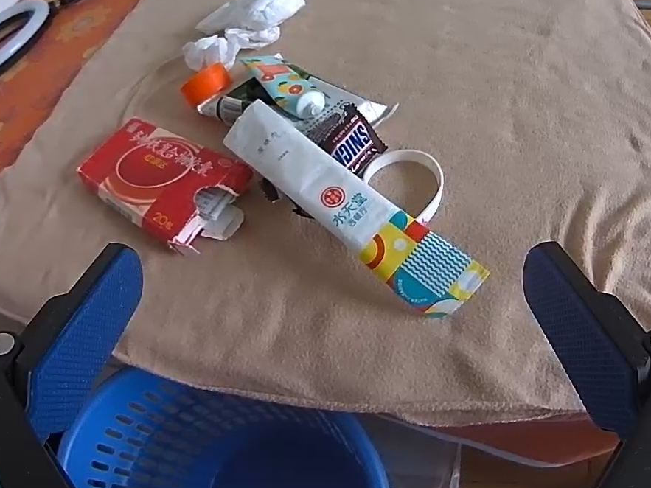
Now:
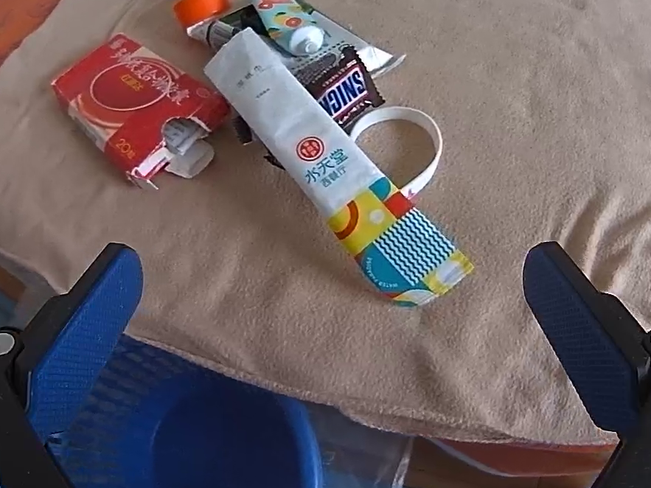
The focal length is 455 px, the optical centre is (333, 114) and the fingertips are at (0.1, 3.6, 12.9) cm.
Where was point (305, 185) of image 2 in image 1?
[334, 228]
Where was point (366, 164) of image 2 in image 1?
[383, 203]
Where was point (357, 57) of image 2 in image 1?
[358, 113]
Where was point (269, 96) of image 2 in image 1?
[289, 157]
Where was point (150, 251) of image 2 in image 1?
[202, 309]
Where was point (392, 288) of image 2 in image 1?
[423, 303]
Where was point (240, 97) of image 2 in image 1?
[263, 162]
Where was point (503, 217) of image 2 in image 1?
[507, 228]
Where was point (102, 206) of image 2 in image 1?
[148, 276]
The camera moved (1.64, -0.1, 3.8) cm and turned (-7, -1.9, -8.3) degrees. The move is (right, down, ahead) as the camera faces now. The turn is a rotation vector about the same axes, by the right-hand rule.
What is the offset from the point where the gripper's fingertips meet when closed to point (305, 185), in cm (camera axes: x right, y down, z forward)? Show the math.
Same point in image 1: (334, 228)
Lens distortion: small
Without the rotation = (334, 228) rotated by (7, 1.9, 8.3) degrees = (337, 171)
Disparity in x = 337 - 305 = 32 px
Pixels from centre = 337 - 333 = 4 px
Depth = (focal length * move right - pixels from centre * move ahead) / disparity = (455 * 1.64 - 4 * 3.8) / 32 = (746.2 - 15.2) / 32 = 731 / 32 = 22.8 cm
Right of the camera = (x - centre x) * depth / focal length = (305 - 333) * 22.8 / 455 = -1.4 cm
Down from the camera = (y - centre y) * depth / focal length = (185 - 114) * 22.8 / 455 = 3.6 cm
From the fingertips = (right, down, depth) - fingertips = (-1.4, 3.6, 22.8) - (0.1, 3.6, 12.9) = (-1.5, 0.0, 9.9) cm
Would closing now pinch that exact spot? no
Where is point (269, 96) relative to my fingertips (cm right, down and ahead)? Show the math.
Same point in image 1: (289, 157)
Lens distortion: small
Without the rotation = (289, 157) rotated by (7, 1.9, 8.3) degrees = (303, 96)
Disparity in x = 303 - 269 = 34 px
Pixels from centre = 303 - 333 = -30 px
Depth = (focal length * move right - pixels from centre * move ahead) / disparity = (455 * 1.64 - (-30) * 3.8) / 34 = (746.2 - (-114)) / 34 = 860.2 / 34 = 25.3 cm
Right of the camera = (x - centre x) * depth / focal length = (269 - 333) * 25.3 / 455 = -3.6 cm
Down from the camera = (y - centre y) * depth / focal length = (96 - 114) * 25.3 / 455 = -1.0 cm
From the fingertips = (right, down, depth) - fingertips = (-3.6, -1.0, 25.3) - (0.1, 3.6, 12.9) = (-3.7, -4.6, 12.4) cm
Would closing now pinch that exact spot? no
